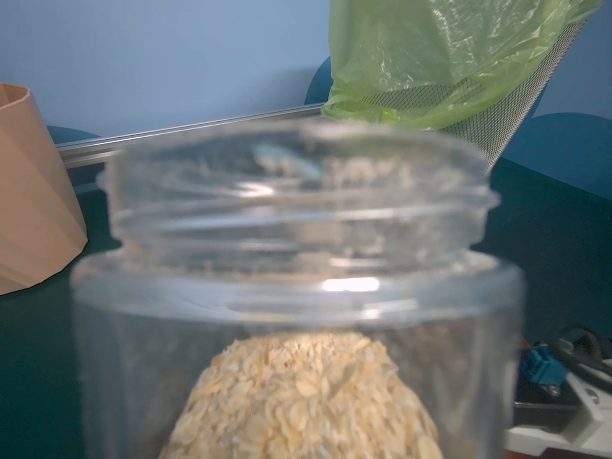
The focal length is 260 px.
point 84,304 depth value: 25.5 cm
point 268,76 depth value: 54.0 cm
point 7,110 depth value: 21.9 cm
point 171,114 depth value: 47.6 cm
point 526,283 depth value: 35.8 cm
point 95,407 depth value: 19.7 cm
